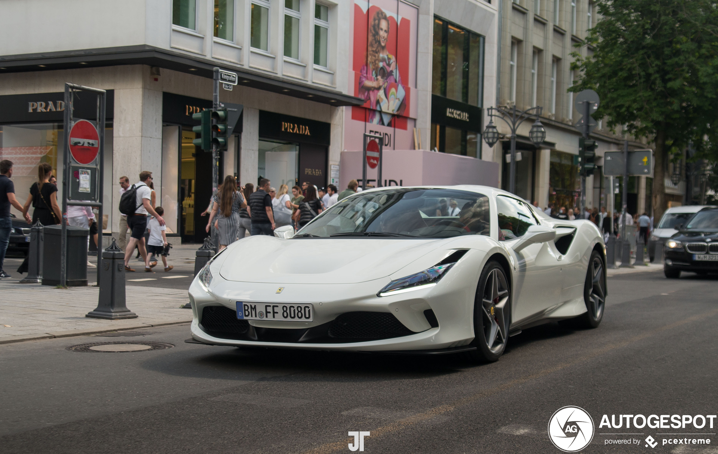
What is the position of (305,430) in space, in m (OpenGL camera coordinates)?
(-0.26, -0.99, -3.83)

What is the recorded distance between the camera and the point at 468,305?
5.29 meters

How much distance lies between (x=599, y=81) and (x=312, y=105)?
13103mm

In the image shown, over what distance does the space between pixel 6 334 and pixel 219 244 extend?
6962 mm

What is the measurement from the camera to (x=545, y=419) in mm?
4141

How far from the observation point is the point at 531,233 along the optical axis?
21.1 ft

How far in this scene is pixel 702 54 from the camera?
2948 cm

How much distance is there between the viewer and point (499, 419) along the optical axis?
13.5ft

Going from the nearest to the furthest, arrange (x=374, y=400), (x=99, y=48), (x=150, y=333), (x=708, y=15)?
(x=374, y=400)
(x=150, y=333)
(x=99, y=48)
(x=708, y=15)

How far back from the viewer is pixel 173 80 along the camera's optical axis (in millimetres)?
21000

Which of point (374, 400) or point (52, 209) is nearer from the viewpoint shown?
point (374, 400)

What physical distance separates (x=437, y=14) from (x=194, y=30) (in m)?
14.0

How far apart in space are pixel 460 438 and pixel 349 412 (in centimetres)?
70

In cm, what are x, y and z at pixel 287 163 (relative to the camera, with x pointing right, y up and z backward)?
(-231, 207, -2561)

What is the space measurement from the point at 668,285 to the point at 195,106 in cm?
1328

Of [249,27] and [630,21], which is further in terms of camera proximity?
[630,21]

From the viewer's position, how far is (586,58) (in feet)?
113

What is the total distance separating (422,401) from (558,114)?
42268mm

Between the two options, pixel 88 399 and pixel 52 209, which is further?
pixel 52 209

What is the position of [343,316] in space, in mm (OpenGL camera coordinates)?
(-101, -578, -5047)

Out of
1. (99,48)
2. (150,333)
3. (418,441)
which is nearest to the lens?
(418,441)

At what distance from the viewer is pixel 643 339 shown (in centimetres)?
724

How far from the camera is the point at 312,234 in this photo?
252 inches
